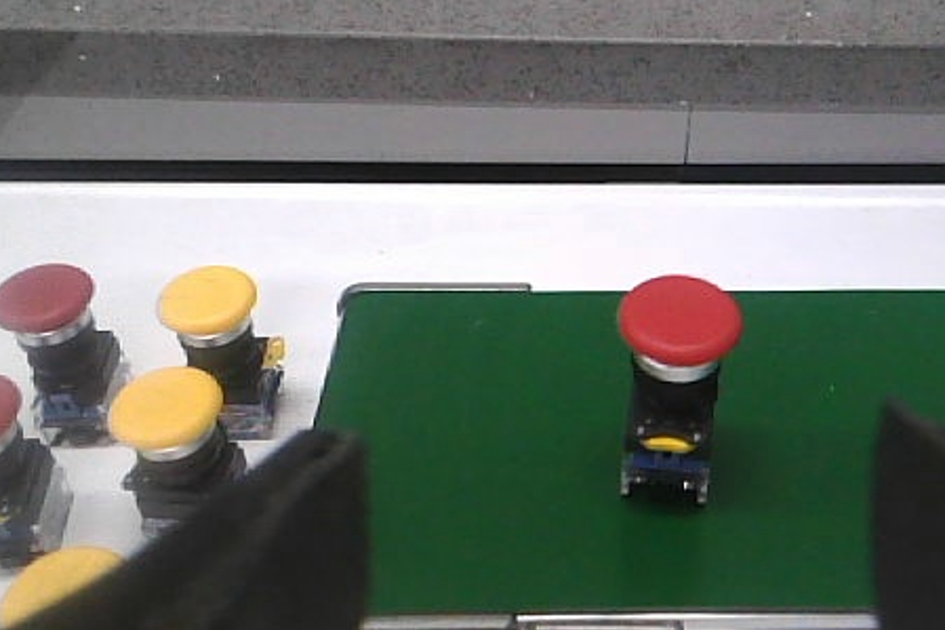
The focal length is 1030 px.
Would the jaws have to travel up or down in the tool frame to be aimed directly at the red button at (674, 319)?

For pointing at the red button at (674, 319), the required vertical shift in gripper coordinates is down.

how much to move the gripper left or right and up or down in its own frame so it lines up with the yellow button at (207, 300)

Move the gripper 6.3 inches left and 3.6 inches down.

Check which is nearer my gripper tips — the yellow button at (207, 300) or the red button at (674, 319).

The closer one is the red button.

